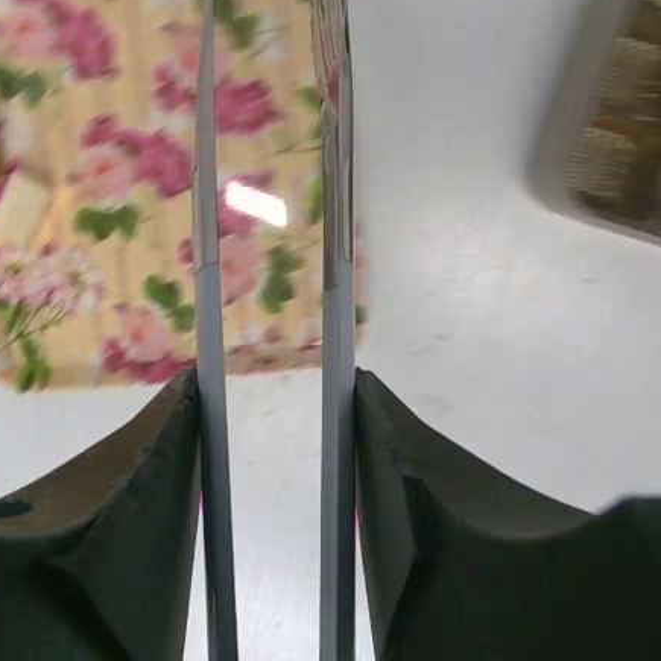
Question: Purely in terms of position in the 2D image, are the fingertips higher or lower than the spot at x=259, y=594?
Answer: In the 2D image, the fingertips appear higher than the spot at x=259, y=594.

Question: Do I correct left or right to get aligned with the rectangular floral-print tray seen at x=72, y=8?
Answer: Left, judging by the image.

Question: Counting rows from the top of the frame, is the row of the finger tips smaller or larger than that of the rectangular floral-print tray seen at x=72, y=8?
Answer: The row number is larger for the finger tips.

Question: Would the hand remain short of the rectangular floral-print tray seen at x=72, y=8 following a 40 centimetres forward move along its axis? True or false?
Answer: False.

